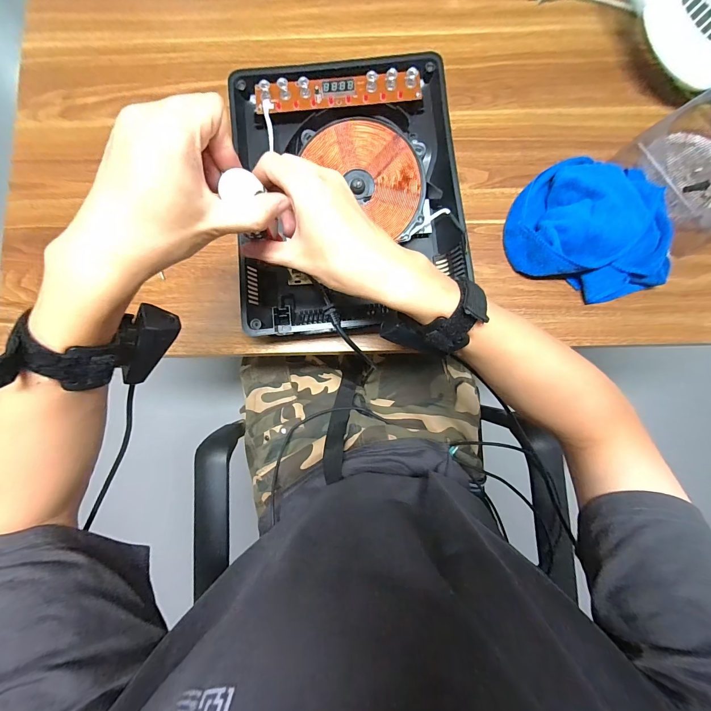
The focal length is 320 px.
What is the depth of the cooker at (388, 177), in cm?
40.9
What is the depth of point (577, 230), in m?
0.38
